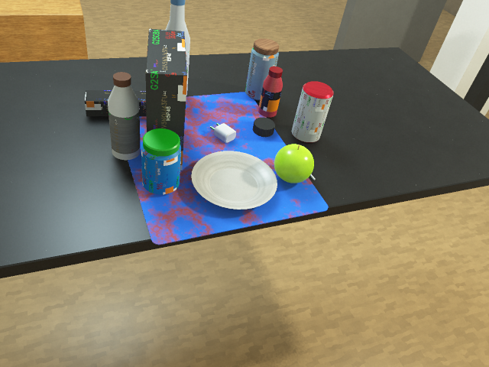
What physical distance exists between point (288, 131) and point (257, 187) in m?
0.222

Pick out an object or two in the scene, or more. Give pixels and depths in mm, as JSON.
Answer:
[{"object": "box", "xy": [166, 82], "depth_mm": 707}, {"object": "cap", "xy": [263, 127], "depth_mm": 954}]

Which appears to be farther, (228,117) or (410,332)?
(410,332)

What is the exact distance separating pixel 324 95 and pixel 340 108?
226 mm

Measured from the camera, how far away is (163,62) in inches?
28.55

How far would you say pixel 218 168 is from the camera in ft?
2.798

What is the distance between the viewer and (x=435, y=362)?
1558mm

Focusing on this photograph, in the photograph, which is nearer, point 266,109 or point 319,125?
point 319,125

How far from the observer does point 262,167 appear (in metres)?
0.858

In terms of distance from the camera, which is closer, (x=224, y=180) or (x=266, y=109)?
(x=224, y=180)

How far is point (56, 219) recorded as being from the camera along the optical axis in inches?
28.14

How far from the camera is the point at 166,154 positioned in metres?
0.724

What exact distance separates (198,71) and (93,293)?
0.919 meters

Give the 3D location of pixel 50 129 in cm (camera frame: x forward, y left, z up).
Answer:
(88.1, 39.5, 10.9)

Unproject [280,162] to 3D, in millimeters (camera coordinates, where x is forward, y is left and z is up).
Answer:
(823, -67, 40)

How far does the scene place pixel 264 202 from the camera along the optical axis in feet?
2.562

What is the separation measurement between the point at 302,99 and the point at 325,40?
9.334 ft

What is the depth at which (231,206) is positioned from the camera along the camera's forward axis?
0.763 meters
